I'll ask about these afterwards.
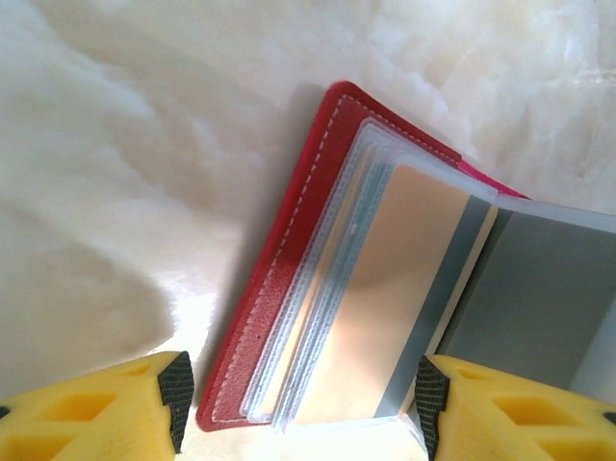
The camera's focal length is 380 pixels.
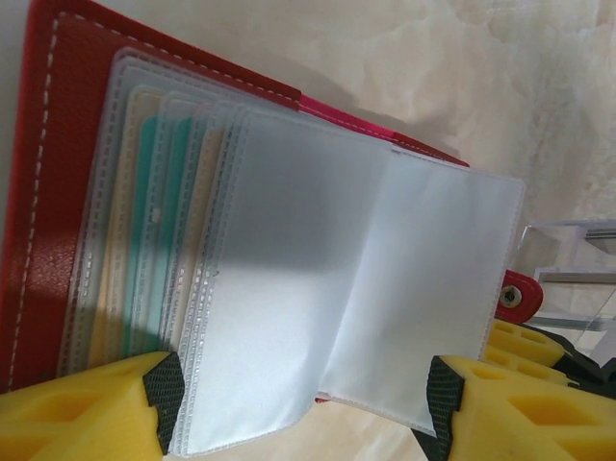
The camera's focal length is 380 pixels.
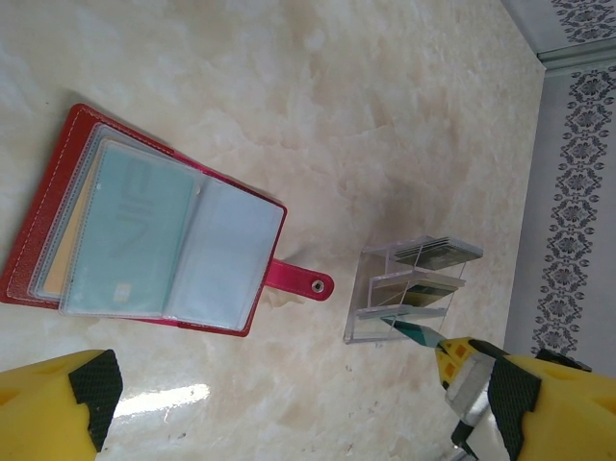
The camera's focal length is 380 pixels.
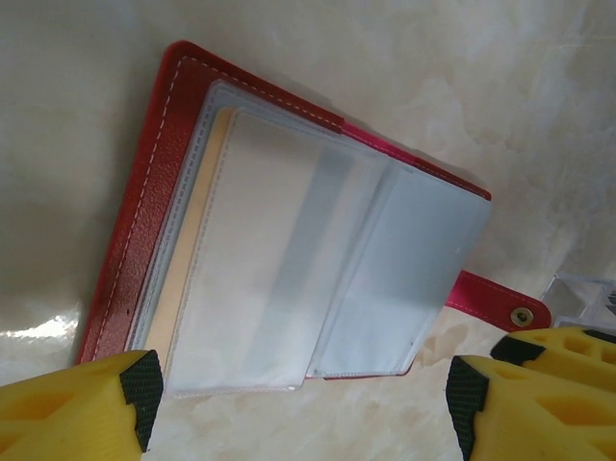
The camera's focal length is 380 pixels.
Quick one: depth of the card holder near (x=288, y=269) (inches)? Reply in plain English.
Relative to the camera, the card holder near (x=288, y=269) sits at a depth of 5.0 inches.
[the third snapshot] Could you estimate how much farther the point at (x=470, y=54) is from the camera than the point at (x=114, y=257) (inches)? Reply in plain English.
Seen from the camera, the point at (x=470, y=54) lies further off than the point at (x=114, y=257) by about 11.4 inches.
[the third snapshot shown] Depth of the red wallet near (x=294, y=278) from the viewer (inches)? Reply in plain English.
The depth at the red wallet near (x=294, y=278) is 11.8 inches.
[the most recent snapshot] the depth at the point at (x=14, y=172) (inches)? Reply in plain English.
The distance from the camera to the point at (x=14, y=172) is 3.4 inches.
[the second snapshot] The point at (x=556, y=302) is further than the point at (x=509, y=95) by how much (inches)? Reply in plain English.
The distance from the camera to the point at (x=556, y=302) exceeds that to the point at (x=509, y=95) by 2.3 inches.
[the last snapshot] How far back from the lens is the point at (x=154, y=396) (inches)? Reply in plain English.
From the lens, the point at (x=154, y=396) is about 3.6 inches away.
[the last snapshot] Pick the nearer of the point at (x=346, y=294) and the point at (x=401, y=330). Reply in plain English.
Of the point at (x=346, y=294) and the point at (x=401, y=330), the shallower in depth is the point at (x=346, y=294).
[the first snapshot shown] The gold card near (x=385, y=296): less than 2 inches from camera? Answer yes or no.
No.
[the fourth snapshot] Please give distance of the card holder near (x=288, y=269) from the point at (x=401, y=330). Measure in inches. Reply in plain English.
Between the card holder near (x=288, y=269) and the point at (x=401, y=330), the distance is 3.0 inches.
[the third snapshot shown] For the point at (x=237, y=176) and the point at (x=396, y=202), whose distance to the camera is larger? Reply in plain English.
Between the point at (x=396, y=202) and the point at (x=237, y=176), the one that lies farther from the camera is the point at (x=396, y=202).
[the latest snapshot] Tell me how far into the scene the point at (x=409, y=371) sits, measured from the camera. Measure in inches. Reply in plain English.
The point at (x=409, y=371) lies at roughly 7.7 inches from the camera.
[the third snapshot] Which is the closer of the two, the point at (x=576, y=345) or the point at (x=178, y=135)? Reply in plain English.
For the point at (x=576, y=345) versus the point at (x=178, y=135), closer to the camera is the point at (x=178, y=135).
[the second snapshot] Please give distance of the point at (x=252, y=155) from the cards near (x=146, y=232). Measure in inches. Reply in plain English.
The point at (x=252, y=155) and the cards near (x=146, y=232) are 1.1 inches apart.
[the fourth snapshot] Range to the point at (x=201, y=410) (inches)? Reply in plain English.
The camera's distance to the point at (x=201, y=410) comes out to 5.6 inches.
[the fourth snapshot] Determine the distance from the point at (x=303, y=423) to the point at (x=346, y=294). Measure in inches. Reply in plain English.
The segment joining the point at (x=303, y=423) and the point at (x=346, y=294) has a length of 2.9 inches.
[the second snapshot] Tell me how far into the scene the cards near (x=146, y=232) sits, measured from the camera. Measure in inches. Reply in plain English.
The distance between the lens and the cards near (x=146, y=232) is 3.2 inches.
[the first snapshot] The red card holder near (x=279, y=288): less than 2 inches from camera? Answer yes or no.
No.
